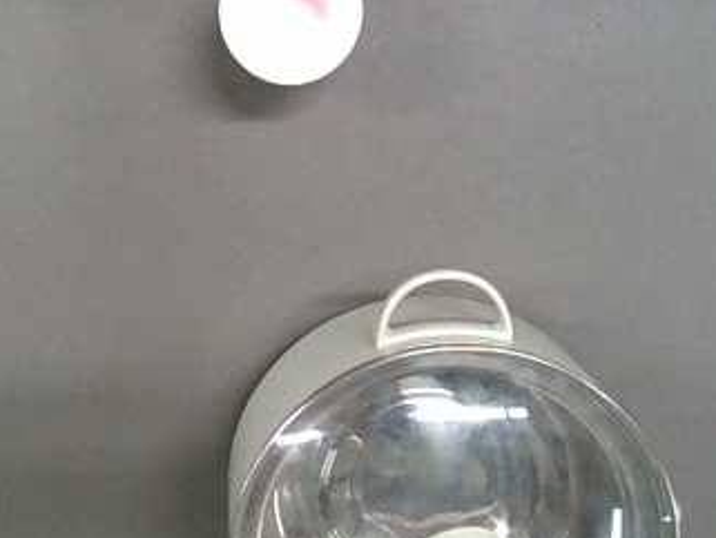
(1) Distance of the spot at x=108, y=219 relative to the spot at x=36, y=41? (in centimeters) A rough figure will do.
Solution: About 12 cm apart.
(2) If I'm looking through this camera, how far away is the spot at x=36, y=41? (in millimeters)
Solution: 522 mm or so.
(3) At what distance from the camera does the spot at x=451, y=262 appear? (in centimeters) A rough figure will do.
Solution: The camera is 58 cm from the spot at x=451, y=262.
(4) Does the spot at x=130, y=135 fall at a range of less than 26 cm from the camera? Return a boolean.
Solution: false
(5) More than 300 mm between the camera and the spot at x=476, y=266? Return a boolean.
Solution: true
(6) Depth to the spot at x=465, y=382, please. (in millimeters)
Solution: Roughly 530 mm.
